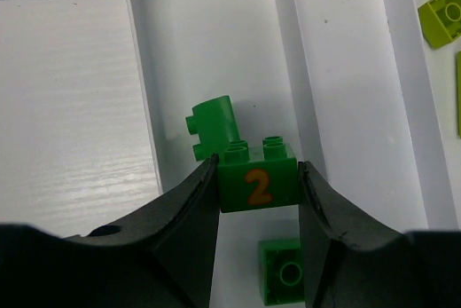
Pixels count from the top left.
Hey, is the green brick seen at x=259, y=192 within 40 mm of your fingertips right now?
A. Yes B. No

A

